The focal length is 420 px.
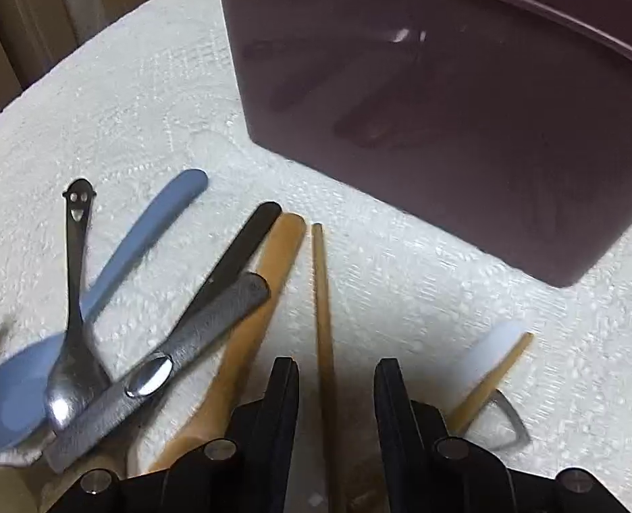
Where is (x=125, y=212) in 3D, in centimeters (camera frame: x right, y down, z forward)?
(-9.1, -2.1, 18.2)

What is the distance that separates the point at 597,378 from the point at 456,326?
64mm

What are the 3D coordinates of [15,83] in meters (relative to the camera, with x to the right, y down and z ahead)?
(-0.478, -0.273, 0.487)

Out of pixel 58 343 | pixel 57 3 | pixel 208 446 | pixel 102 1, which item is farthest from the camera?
pixel 102 1

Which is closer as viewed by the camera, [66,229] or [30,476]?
[30,476]

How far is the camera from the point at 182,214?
180 millimetres

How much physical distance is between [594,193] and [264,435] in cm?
12.0

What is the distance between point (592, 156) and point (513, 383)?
0.274ft

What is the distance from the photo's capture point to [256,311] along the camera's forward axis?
0.483 ft

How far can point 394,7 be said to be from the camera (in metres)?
0.105

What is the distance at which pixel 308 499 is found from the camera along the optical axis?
116 millimetres

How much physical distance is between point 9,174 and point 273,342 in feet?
0.674

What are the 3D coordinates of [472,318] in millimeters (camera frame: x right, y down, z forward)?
(59, 24, 149)

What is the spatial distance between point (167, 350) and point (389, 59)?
0.123 m

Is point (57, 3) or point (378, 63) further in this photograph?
point (57, 3)

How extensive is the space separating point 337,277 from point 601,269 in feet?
0.398

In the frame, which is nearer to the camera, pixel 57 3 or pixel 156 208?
pixel 156 208

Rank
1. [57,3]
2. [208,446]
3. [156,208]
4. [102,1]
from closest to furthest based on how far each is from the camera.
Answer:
1. [208,446]
2. [156,208]
3. [57,3]
4. [102,1]

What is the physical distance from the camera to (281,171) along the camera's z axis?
0.192 meters

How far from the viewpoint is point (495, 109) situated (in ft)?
0.370

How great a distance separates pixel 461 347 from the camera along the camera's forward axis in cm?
14.3

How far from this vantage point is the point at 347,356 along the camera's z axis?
143mm

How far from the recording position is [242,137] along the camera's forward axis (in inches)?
8.12
